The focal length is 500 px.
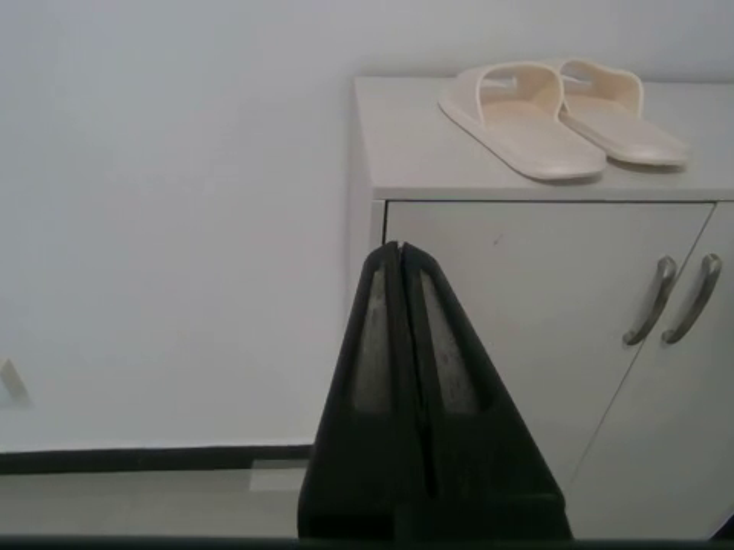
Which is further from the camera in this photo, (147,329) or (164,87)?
(147,329)

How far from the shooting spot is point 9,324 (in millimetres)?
654

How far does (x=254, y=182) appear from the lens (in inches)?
22.55

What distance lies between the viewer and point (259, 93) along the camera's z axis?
51.8cm

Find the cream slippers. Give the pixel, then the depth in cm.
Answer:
[561,113], 39.9 cm

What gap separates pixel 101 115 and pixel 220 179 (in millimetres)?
136

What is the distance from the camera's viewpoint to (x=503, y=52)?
1.718 ft

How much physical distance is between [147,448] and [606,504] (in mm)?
703

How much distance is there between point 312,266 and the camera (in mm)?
646

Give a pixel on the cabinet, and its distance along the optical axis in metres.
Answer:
(514, 291), 0.364 metres

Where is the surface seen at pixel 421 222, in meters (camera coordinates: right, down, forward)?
(0.034, -0.034, 0.318)

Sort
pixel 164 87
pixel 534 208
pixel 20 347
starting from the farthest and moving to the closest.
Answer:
pixel 20 347 > pixel 164 87 > pixel 534 208

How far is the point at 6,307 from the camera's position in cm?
63.8

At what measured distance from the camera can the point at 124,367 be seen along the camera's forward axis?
28.29 inches

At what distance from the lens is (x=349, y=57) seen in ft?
1.666

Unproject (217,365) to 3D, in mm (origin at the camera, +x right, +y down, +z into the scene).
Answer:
(-225, 137, 735)

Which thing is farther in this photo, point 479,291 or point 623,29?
point 623,29

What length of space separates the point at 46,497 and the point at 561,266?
0.903m

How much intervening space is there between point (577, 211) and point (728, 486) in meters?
0.483
